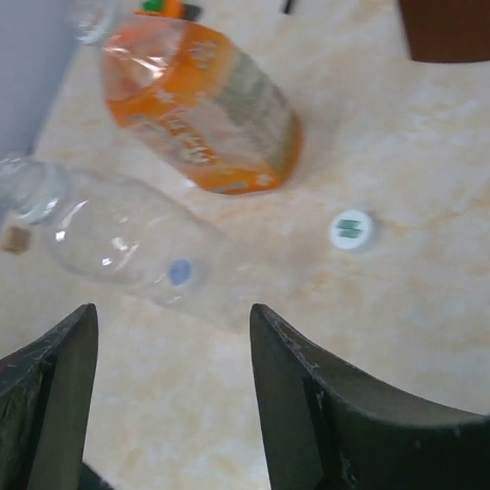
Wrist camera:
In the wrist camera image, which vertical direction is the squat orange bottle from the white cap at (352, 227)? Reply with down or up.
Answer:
up
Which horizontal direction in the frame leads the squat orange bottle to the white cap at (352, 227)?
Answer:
right
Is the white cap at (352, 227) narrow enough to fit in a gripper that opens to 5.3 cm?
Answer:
Yes
